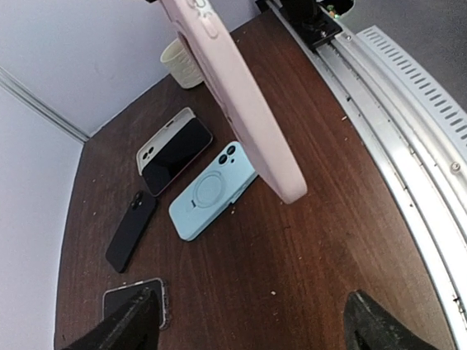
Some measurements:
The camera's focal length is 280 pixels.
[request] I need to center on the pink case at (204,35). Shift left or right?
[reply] left
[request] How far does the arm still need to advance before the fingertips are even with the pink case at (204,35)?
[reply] 41 mm
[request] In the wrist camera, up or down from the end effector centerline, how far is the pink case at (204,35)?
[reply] up by 91 mm
